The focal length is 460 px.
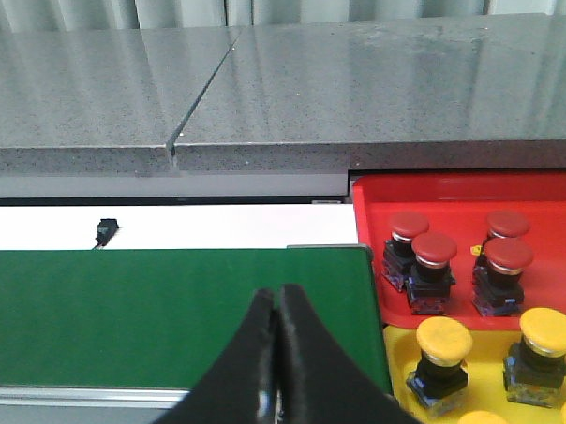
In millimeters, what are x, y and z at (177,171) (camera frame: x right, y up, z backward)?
(-137, 52, -595)

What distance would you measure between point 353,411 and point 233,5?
113.9 centimetres

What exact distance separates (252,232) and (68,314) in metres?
0.244

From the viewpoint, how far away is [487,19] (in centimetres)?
102.7

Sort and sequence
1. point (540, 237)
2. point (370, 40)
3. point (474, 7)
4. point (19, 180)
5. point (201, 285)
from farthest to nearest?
1. point (474, 7)
2. point (370, 40)
3. point (19, 180)
4. point (540, 237)
5. point (201, 285)

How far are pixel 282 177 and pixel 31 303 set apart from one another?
32.3 cm

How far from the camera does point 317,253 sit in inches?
16.77

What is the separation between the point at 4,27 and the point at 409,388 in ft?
4.251

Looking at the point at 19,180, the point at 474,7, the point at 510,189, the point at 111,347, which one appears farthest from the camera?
the point at 474,7

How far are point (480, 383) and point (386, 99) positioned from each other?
0.409 m

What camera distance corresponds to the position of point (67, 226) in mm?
605

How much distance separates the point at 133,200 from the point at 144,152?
0.094 m

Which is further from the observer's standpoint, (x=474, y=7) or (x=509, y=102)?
(x=474, y=7)

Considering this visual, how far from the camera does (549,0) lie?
103.3 centimetres

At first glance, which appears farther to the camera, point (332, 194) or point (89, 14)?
point (89, 14)

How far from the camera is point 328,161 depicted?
1.872 ft

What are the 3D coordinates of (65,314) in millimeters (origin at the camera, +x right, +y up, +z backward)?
(-178, -83, -380)

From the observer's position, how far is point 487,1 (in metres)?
1.083

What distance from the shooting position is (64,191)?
63.5cm

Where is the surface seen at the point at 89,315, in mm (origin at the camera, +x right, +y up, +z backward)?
(-157, -84, -377)

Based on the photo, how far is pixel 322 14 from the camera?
1.108 m

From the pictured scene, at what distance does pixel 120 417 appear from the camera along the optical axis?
345 millimetres
